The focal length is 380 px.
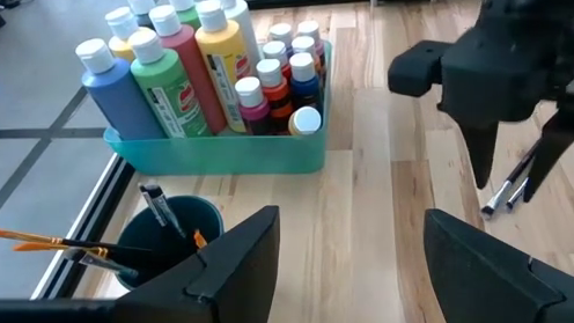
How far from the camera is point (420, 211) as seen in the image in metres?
0.38

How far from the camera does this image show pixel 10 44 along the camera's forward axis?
273.5 cm

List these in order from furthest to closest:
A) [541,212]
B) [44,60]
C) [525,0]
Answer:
[44,60] > [541,212] > [525,0]

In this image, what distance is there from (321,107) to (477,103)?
10.27 inches

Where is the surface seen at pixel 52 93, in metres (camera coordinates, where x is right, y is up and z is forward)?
(-1.321, 0.386, 2.239)

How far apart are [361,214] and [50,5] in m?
3.57

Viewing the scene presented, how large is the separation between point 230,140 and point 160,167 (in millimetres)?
113

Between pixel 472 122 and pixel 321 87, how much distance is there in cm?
25.6

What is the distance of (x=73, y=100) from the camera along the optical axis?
215.8 centimetres

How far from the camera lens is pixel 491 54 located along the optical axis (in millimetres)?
190

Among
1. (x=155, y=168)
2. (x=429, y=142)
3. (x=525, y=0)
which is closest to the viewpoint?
(x=525, y=0)

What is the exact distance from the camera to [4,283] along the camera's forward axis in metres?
1.44

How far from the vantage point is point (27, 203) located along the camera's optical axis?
1.69 m

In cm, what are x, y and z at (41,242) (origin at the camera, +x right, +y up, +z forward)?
(-15.0, -5.0, 24.2)

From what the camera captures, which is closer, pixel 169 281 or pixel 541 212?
pixel 169 281

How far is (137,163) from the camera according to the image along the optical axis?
0.47 meters

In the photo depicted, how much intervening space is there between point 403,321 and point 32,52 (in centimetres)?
302.3

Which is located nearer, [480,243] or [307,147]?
[480,243]

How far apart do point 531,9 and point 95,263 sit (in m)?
0.31

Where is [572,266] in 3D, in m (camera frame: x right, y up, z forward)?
(0.255, -0.094, 0.309)

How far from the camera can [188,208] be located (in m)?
0.31

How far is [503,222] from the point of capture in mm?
350

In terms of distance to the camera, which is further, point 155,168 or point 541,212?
point 155,168
